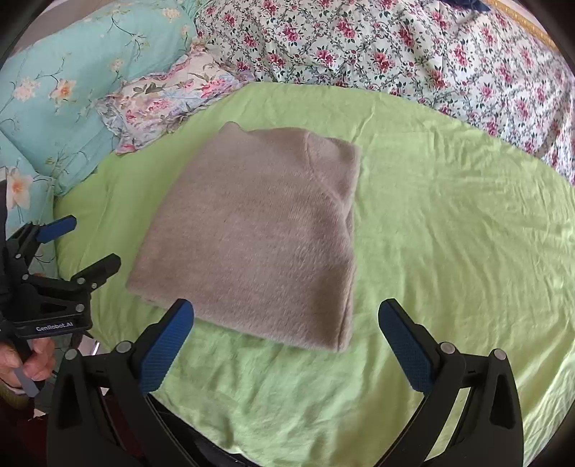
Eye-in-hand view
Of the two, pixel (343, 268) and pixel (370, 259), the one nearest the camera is pixel (343, 268).
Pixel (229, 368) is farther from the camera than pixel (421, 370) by 4 inches.
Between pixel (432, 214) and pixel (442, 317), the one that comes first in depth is pixel (442, 317).
